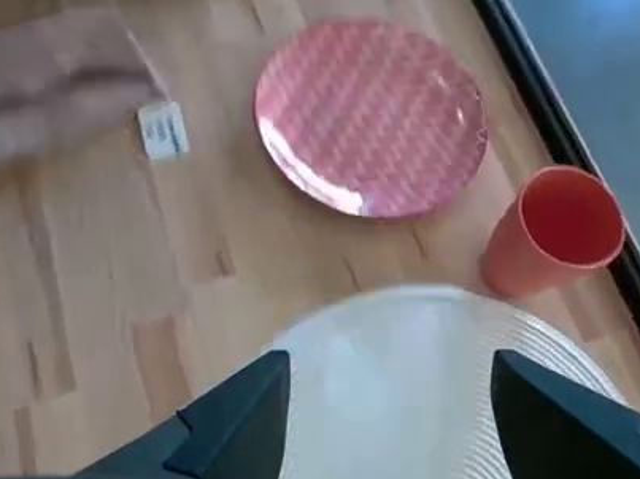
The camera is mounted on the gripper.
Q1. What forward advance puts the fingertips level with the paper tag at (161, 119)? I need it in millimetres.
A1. 376 mm

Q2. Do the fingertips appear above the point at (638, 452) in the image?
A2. Yes

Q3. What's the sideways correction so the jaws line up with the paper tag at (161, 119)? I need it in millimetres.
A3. Left: 176 mm

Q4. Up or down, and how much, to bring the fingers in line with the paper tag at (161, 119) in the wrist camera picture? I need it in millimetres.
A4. Up: 34 mm

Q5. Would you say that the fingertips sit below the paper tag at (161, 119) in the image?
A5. Yes

